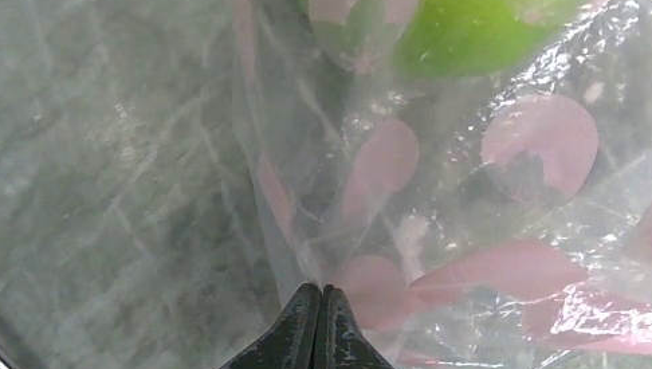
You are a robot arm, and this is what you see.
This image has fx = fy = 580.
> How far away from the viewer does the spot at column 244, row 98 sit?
6.9 inches
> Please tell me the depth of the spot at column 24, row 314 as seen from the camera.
6.7 inches
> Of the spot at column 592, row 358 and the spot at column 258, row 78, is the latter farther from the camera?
no
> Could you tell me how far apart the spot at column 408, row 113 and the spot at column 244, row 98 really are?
2.0 inches
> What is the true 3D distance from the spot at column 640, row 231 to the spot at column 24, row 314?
8.2 inches
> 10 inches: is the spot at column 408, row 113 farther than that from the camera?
no
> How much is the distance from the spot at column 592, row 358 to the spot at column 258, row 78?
6.2 inches
